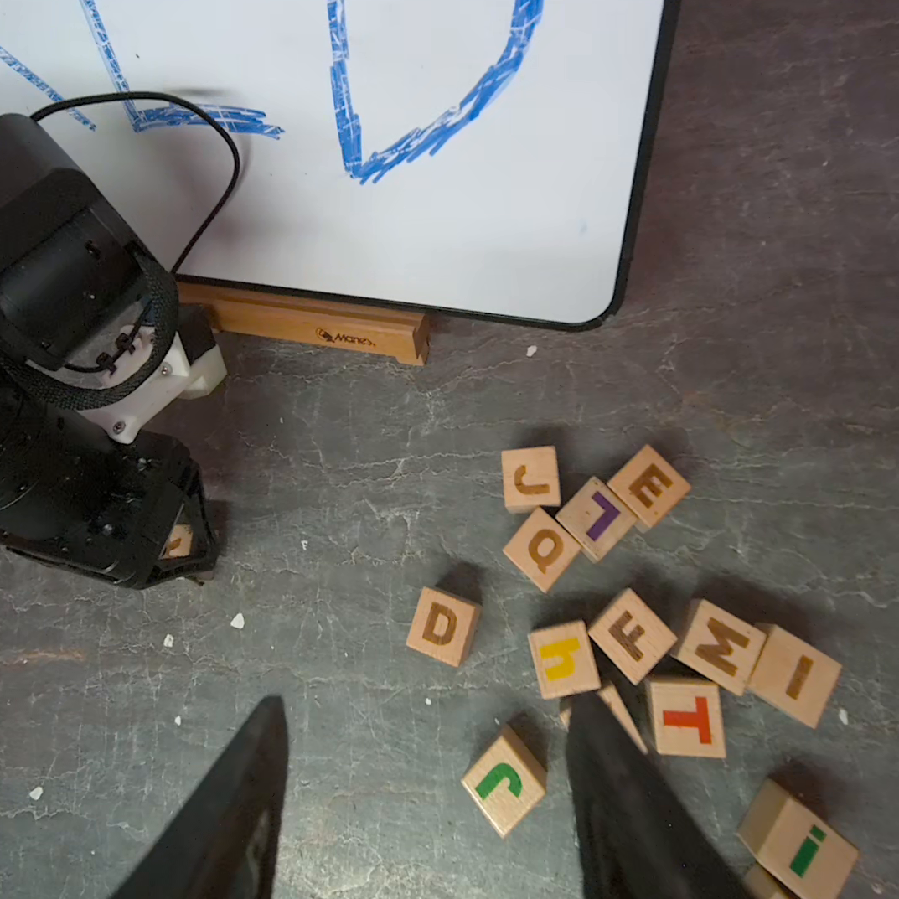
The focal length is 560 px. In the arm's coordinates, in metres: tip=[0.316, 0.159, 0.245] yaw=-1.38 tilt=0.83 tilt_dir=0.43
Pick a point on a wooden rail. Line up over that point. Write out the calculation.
Wooden rail: pixel (323, 328)
Going straight down, the gripper lands at: (528, 661)
Gap right in the picture ≈ -0.104 m
Gap up in the picture ≈ 0.168 m
Picture right, in the arm's axes = (cos(yaw), sin(yaw)) = (cos(-1.38), sin(-1.38)) = (0.190, -0.982)
Picture up, in the arm's axes = (-sin(yaw), cos(yaw)) = (0.982, 0.190)
Move = gap right × picture right + gap up × picture up = -0.104 × (0.190, -0.982) + 0.168 × (0.982, 0.190) = (0.145, 0.134) m
Goal = tip + move = (0.316, 0.159) + (0.145, 0.134) = (0.461, 0.293) m
Length of the move = √(0.145² + 0.134²) = 0.197 m
Already lined up (within 0.02 m)? 0.197 ≥ 0.02, so no
